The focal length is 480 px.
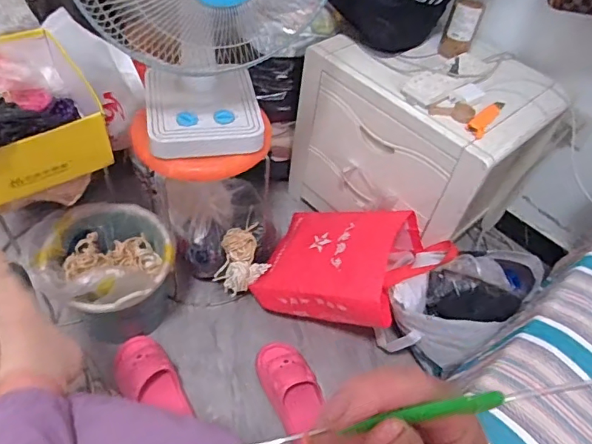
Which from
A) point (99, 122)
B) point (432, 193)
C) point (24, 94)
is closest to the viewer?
point (99, 122)

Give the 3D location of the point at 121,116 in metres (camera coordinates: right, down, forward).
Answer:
(-0.430, -0.260, 1.191)

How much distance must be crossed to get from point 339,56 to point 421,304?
0.597 metres

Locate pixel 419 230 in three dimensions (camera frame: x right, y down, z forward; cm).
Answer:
(29.0, 2.1, 113.8)

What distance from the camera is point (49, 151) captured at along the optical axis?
30.85 inches

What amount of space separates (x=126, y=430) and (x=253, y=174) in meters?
0.896

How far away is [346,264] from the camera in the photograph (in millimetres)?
1044

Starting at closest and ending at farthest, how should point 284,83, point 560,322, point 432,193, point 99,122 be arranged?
1. point 560,322
2. point 99,122
3. point 432,193
4. point 284,83

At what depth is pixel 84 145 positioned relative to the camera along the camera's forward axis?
2.682 ft

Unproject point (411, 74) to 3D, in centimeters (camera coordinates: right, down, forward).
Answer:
(26.0, -33.1, 109.0)

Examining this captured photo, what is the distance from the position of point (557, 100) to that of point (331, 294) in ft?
2.131

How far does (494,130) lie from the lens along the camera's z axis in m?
0.984

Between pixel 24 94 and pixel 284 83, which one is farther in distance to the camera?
pixel 284 83

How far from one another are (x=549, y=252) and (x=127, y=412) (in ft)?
4.110

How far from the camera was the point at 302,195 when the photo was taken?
1.401m

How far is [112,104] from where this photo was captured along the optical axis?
1.174m

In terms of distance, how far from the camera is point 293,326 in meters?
1.181

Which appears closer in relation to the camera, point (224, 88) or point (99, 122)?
point (99, 122)

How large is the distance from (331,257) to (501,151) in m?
0.410

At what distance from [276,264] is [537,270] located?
1.960 feet

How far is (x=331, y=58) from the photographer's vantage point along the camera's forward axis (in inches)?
44.64

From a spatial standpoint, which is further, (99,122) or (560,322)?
(99,122)

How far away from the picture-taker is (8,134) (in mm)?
728
